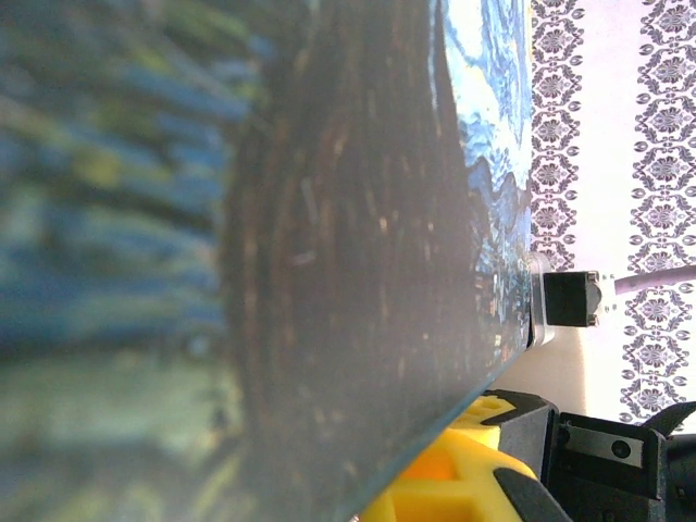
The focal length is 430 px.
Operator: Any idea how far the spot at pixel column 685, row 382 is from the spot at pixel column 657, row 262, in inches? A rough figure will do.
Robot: 6
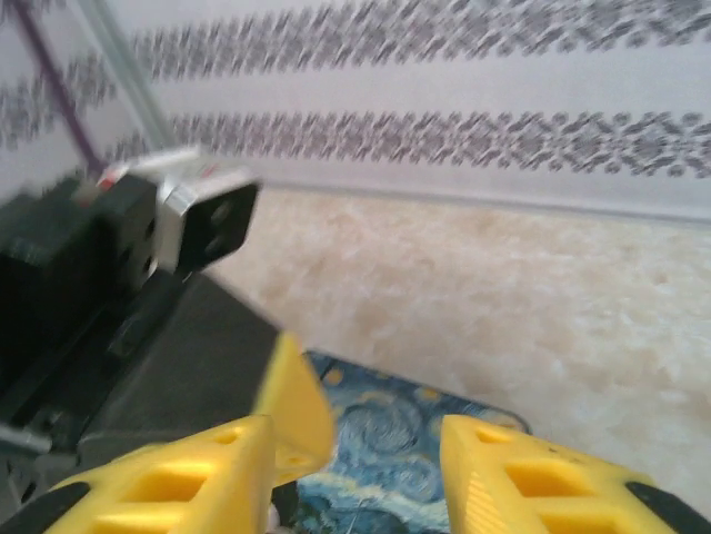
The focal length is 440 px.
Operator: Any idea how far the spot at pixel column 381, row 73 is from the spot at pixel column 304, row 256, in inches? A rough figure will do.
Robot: 10
